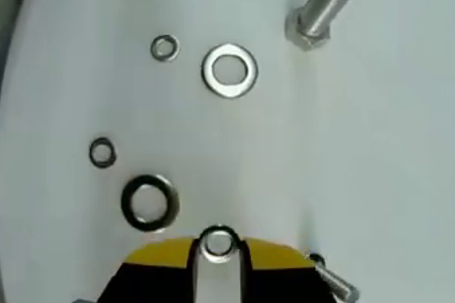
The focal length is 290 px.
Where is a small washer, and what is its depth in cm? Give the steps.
Location: (231, 90)
Edge pixels: (210, 51), (248, 90)
Apparent size = sqrt((248 - 210)^2 + (90 - 51)^2) = 54 px
Physical size ≈ 3.6 cm
Depth = focal length * physical size / apparent size = 290 * 3.6 / 54 = 19.3 cm
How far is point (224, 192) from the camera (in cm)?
16.5
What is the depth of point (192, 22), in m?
0.19
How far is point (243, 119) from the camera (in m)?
0.17
